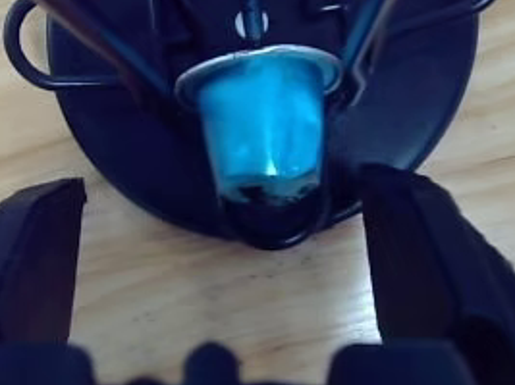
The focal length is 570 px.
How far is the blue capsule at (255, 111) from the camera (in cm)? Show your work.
Physical size ≈ 3.0 cm
Edge pixels: (250, 203), (259, 49)
Size in the image = √((259 − 250)² + (203 − 49)²) = 154 px
Distance from the camera = focal length × physical size / size in the image = 570 × 3.0 / 154 = 11.1 cm
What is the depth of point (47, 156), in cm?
16.3
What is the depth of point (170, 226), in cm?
15.9
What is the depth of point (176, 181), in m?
0.15
